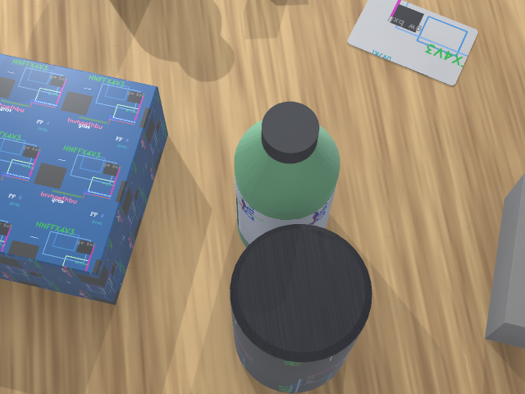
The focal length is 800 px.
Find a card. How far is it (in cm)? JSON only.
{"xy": [413, 38], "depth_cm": 59.9}
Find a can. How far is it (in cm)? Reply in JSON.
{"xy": [298, 306], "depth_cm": 40.8}
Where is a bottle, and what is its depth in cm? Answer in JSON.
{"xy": [285, 171], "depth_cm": 42.6}
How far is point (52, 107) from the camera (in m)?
0.497
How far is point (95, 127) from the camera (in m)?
0.492
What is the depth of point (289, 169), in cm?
42.5
